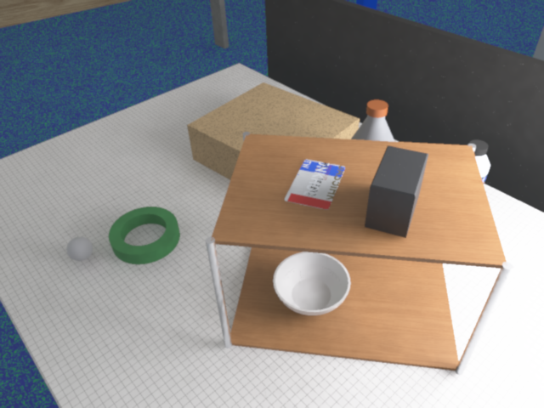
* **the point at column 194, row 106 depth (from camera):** 1135 mm
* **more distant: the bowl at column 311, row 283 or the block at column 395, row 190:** The bowl
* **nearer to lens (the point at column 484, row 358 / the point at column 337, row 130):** The point at column 484, row 358
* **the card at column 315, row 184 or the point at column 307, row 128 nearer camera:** The card at column 315, row 184
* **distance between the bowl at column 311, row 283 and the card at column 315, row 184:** 199 mm
